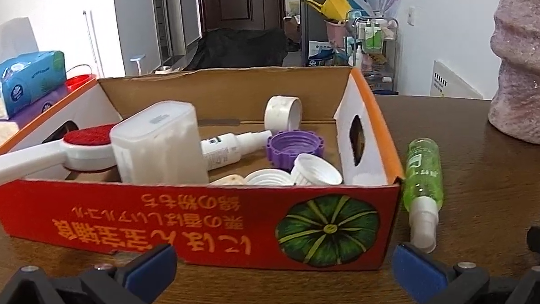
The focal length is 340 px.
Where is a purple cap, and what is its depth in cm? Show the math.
Location: (286, 144)
Endpoints: (266, 153), (324, 148)
Apparent size = √((324 − 266)² + (153 − 148)²) = 58 px
Actual size ≈ 5.1 cm
Depth = focal length × actual size / apparent size = 340 × 5.1 / 58 = 29.9 cm
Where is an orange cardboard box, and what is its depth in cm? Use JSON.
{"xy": [235, 225], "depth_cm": 18.7}
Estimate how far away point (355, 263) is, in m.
0.20
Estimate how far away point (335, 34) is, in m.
2.34
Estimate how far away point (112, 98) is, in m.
0.39
